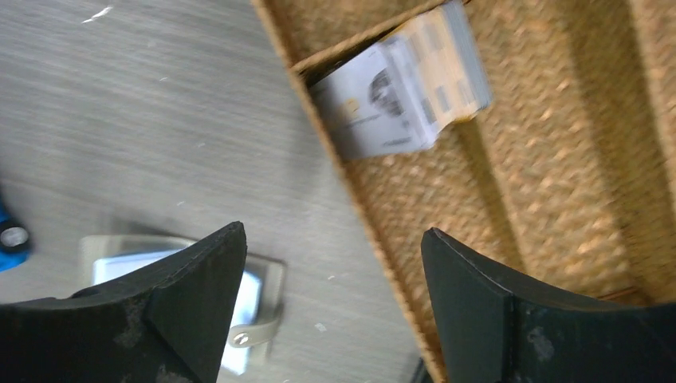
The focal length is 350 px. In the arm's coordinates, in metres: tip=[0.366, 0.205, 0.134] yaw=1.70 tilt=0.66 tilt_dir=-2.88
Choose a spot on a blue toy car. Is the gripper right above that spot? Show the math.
Blue toy car: pixel (15, 238)
Going straight down, the gripper lands at: (351, 180)
Error right in the picture ≈ -0.283 m
Error up in the picture ≈ -0.056 m
Picture right, in the arm's axes = (cos(yaw), sin(yaw)) = (cos(1.70), sin(1.70)) = (-0.129, 0.992)
Picture up, in the arm's axes = (-sin(yaw), cos(yaw)) = (-0.992, -0.129)
Move = error right · picture right + error up · picture up = -0.283 · (-0.129, 0.992) + (-0.056) · (-0.992, -0.129) = (0.092, -0.274) m
Target = tip + move = (0.366, 0.205) + (0.092, -0.274) = (0.458, -0.069) m
Length of the move = √(0.092² + (-0.274)²) = 0.289 m
Lined up (within 0.02 m)? 0.289 ≥ 0.02, so no
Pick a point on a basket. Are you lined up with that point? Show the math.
Basket: pixel (543, 179)
Going straight down, the gripper lands at: (351, 180)
Error right in the picture ≈ 0.142 m
Error up in the picture ≈ 0.003 m
Picture right, in the arm's axes = (cos(yaw), sin(yaw)) = (cos(1.70), sin(1.70)) = (-0.129, 0.992)
Picture up, in the arm's axes = (-sin(yaw), cos(yaw)) = (-0.992, -0.129)
Move = error right · picture right + error up · picture up = 0.142 · (-0.129, 0.992) + 0.003 · (-0.992, -0.129) = (-0.021, 0.140) m
Target = tip + move = (0.366, 0.205) + (-0.021, 0.140) = (0.345, 0.345) m
Length of the move = √((-0.021)² + 0.140²) = 0.142 m
Lined up (within 0.02 m)? 0.142 ≥ 0.02, so no
